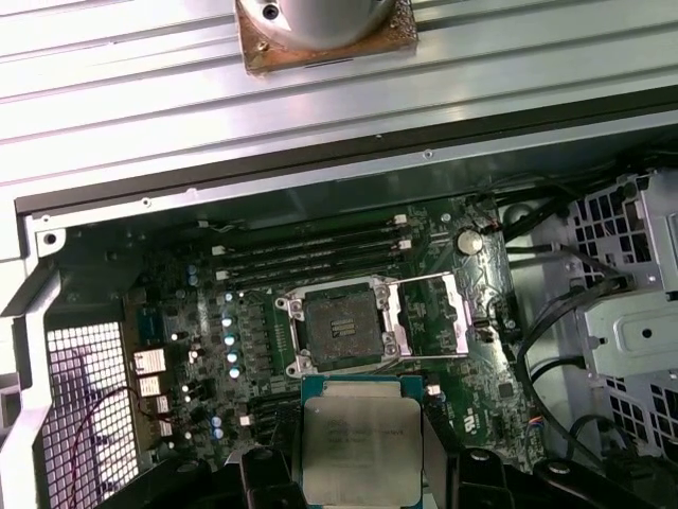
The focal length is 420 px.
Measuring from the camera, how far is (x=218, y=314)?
0.34 metres

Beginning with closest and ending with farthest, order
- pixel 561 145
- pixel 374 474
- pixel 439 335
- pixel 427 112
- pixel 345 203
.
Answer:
pixel 374 474 → pixel 561 145 → pixel 345 203 → pixel 439 335 → pixel 427 112

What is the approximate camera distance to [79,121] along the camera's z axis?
0.37m

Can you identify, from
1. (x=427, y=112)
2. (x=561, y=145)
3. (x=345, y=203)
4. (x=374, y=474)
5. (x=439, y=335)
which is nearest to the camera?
(x=374, y=474)

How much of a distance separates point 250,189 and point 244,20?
0.817ft

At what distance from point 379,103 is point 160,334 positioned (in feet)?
0.89

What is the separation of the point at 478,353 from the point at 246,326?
0.622 ft

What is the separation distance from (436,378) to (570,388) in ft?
0.38

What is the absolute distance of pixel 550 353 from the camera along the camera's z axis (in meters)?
0.35

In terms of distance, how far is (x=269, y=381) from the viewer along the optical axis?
340 mm

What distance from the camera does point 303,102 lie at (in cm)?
37.1

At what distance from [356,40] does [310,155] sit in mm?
221

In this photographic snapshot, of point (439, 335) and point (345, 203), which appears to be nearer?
point (345, 203)

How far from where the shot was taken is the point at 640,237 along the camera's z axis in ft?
0.90

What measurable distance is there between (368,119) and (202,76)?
15.3cm

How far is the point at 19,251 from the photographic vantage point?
0.664 ft

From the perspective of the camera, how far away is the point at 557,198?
13.87 inches

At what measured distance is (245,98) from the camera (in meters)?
0.37

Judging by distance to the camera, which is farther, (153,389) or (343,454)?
(153,389)

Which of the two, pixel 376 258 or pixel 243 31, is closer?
pixel 376 258

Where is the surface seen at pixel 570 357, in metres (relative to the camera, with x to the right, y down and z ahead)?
(0.196, 0.083, 0.350)

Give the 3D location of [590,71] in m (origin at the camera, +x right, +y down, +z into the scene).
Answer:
(0.219, -0.162, 0.360)

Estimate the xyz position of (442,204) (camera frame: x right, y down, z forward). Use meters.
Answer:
(0.087, -0.045, 0.348)
